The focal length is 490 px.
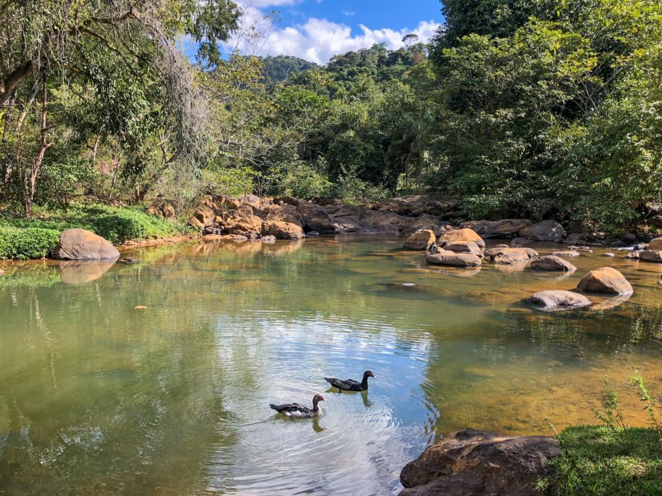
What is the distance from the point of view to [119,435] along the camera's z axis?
4.76m

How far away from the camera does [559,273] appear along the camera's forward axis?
46.2 ft

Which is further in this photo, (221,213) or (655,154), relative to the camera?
(221,213)

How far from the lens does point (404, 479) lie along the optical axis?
3.84 metres

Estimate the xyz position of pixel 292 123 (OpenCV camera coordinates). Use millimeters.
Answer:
(-2799, -9081, 35719)

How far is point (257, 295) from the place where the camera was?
11445 millimetres

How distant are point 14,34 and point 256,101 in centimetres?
1591

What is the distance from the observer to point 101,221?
59.3 feet

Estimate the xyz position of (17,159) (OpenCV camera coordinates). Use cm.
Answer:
(-1061, -300, 1658)

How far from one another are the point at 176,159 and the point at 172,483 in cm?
899

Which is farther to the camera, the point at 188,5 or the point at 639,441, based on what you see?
the point at 188,5

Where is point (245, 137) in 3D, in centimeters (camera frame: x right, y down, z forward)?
(-430, -558, 2467)

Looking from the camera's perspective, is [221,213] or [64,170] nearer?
[64,170]

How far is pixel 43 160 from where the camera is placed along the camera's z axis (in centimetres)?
1758

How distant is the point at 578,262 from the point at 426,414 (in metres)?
12.9

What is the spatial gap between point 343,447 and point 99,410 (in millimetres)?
2730

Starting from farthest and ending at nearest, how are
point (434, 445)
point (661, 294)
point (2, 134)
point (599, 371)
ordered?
point (2, 134) > point (661, 294) > point (599, 371) > point (434, 445)

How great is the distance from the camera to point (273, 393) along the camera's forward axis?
5852 millimetres

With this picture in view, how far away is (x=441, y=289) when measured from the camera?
12.0 meters

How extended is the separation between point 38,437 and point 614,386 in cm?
640

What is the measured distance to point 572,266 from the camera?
1466 centimetres

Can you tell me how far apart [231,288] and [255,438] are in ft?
24.9

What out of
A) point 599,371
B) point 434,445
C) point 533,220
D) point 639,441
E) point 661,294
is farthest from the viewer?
point 533,220
